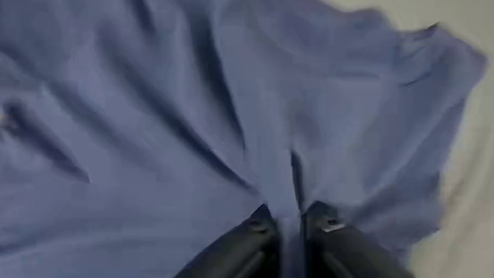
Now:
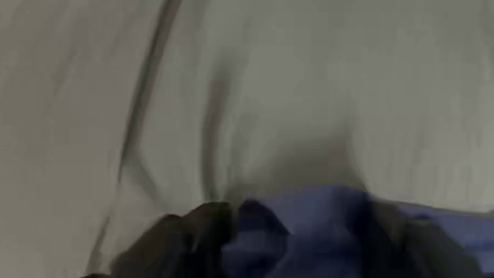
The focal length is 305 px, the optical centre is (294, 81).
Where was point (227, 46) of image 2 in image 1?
out of view
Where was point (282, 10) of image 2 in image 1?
out of view
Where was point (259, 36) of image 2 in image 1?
out of view
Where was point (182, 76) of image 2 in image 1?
out of view
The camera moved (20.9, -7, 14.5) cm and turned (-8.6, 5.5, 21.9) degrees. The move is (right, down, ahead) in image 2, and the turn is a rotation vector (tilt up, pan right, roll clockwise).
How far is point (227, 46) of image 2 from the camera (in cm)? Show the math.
Match in image 1: out of view, so can't triangulate
Depth by eye ≈ 10.6 cm
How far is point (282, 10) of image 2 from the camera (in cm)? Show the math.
Match in image 1: out of view, so can't triangulate
Depth by eye ≈ 11.3 cm
